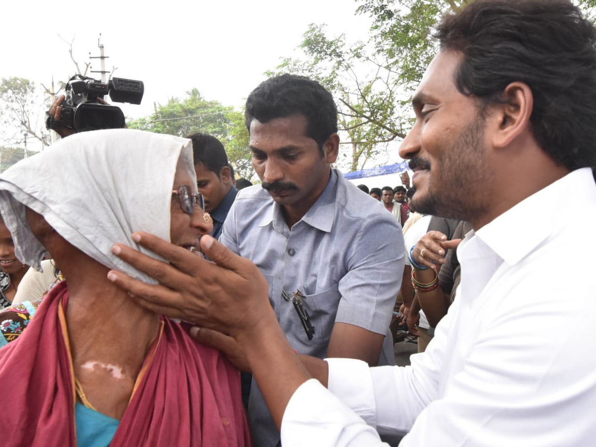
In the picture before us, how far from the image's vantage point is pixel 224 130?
143 feet

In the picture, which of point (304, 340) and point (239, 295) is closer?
point (239, 295)

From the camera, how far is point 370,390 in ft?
5.55

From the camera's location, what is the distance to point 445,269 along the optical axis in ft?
9.43

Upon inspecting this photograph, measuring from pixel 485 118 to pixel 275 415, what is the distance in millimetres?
1074

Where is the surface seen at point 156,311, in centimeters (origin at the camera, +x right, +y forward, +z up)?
(-42, 134, -26)

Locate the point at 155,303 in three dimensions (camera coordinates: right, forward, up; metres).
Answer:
(-0.42, 1.33, -0.23)

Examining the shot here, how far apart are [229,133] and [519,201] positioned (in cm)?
1930

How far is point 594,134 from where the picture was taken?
1.33 m

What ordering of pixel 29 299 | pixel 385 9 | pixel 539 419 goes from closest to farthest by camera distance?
1. pixel 539 419
2. pixel 29 299
3. pixel 385 9

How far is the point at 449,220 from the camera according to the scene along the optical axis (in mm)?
3158

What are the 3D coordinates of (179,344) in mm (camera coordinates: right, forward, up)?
(-395, 1519, -403)

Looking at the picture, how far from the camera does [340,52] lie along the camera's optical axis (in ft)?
40.1

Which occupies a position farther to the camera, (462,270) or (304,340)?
(304,340)

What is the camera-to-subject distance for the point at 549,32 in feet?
4.33

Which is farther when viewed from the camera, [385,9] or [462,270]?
[385,9]

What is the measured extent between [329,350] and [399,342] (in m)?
4.70

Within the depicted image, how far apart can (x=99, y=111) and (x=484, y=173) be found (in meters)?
2.83

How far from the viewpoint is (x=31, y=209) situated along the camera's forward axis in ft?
4.40

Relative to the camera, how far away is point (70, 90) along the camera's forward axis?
343cm

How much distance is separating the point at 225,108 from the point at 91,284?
40.5 metres

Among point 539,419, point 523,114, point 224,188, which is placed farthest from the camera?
point 224,188

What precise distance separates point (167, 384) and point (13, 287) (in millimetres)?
2524
